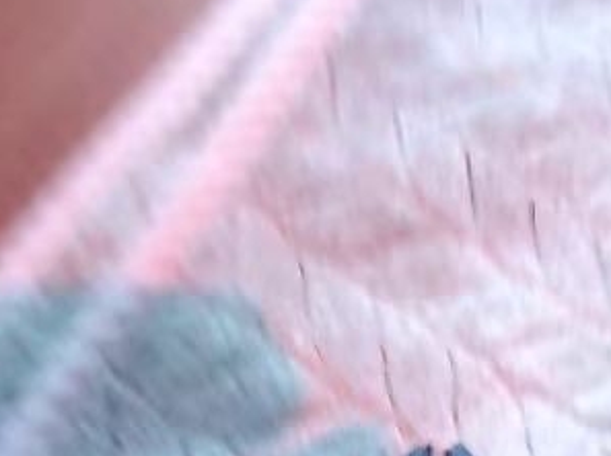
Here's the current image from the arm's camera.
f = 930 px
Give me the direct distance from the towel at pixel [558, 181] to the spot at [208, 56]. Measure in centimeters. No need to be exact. 8 cm
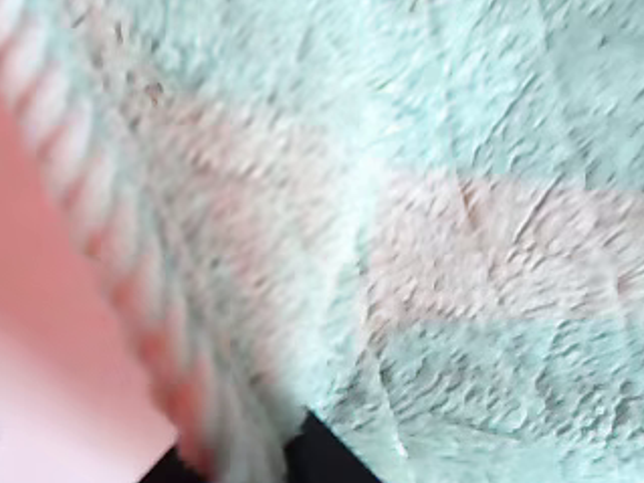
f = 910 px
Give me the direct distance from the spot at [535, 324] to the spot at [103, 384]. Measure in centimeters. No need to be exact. 9 cm
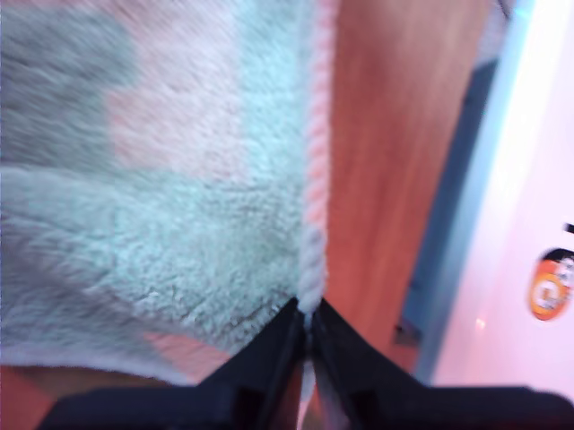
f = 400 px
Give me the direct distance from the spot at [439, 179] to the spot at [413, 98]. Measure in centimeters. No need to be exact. 5 cm
